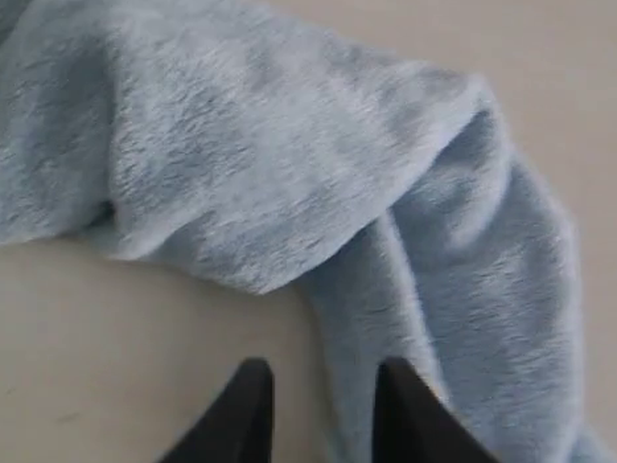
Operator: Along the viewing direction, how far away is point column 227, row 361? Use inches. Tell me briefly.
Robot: The estimated depth of point column 227, row 361 from the camera is 11.7 inches.
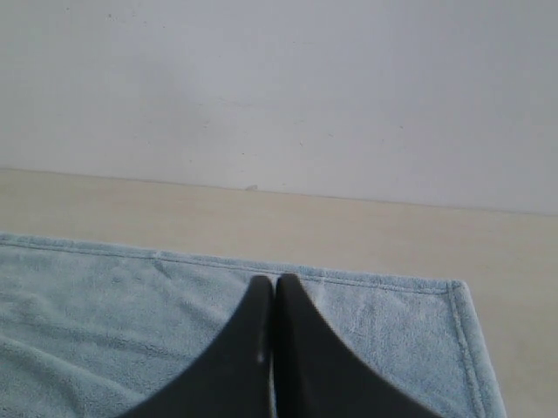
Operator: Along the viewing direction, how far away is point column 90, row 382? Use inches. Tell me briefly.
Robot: The estimated depth of point column 90, row 382 from the camera is 14.2 inches.
